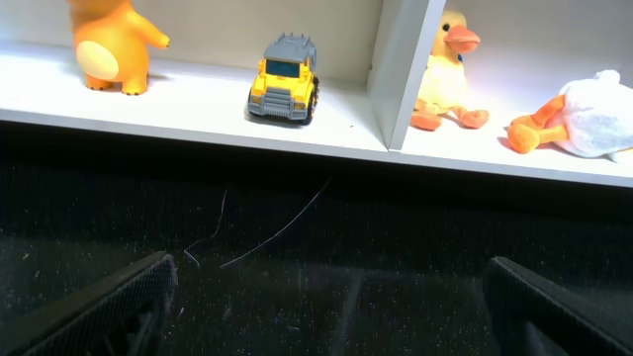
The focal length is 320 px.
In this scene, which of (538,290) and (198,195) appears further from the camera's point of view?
(198,195)

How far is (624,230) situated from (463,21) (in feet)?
1.095

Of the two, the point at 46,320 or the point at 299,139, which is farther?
the point at 299,139

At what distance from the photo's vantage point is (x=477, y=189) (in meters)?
0.435

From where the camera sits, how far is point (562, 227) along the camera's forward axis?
0.389 m

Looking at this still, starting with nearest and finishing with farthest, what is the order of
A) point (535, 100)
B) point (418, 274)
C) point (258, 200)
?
point (418, 274), point (258, 200), point (535, 100)

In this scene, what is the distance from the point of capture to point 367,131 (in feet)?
1.094

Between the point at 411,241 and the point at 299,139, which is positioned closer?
the point at 299,139

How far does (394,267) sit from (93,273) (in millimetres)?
264

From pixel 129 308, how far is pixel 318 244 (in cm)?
25.3

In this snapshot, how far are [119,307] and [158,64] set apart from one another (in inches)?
16.76

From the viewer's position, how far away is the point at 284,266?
293 mm

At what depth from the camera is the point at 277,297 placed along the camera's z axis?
0.266 metres

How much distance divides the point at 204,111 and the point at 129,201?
12.7 cm

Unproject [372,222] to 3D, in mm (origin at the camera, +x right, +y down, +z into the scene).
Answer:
(70, 48, 358)

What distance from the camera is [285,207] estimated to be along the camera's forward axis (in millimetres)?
362

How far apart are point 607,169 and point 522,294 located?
33.5cm

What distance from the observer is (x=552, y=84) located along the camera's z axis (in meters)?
0.407

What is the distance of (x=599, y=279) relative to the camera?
32.3 centimetres

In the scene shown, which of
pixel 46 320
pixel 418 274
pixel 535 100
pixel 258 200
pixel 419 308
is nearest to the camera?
pixel 46 320

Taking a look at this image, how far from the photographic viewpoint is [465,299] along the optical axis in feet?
0.934

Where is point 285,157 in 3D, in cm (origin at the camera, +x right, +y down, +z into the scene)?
(-3.4, -2.9, 44.8)

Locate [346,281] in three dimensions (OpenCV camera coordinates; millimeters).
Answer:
(33, 92, 287)
